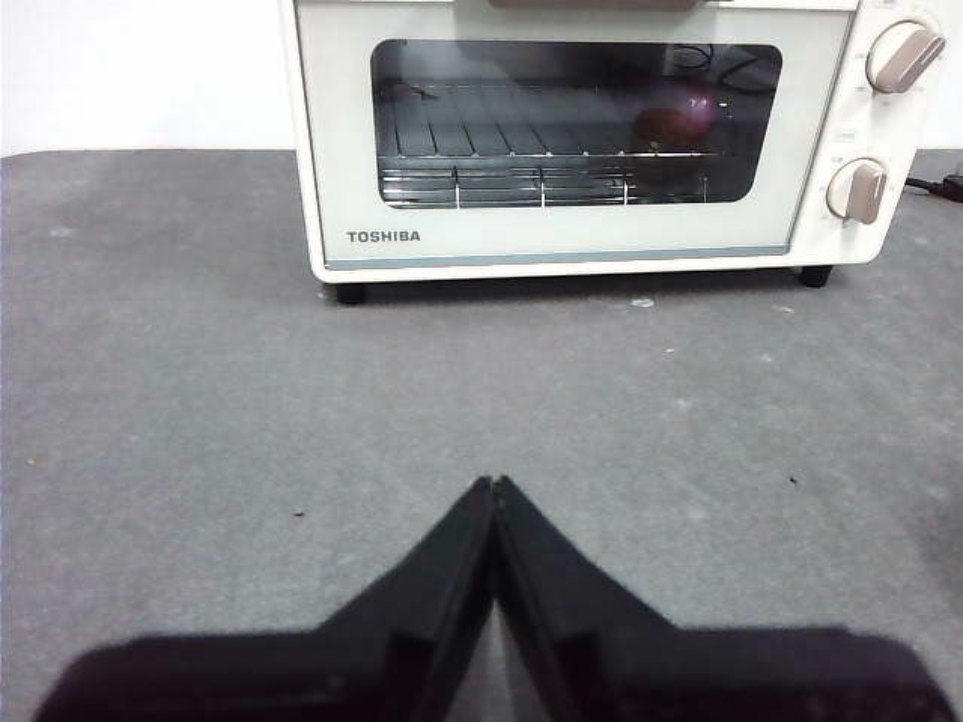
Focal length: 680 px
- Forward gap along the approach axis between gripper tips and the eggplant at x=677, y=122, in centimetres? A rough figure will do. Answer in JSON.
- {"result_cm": 30}
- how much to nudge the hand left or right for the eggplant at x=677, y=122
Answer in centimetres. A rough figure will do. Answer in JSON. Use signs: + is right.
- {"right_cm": 10}
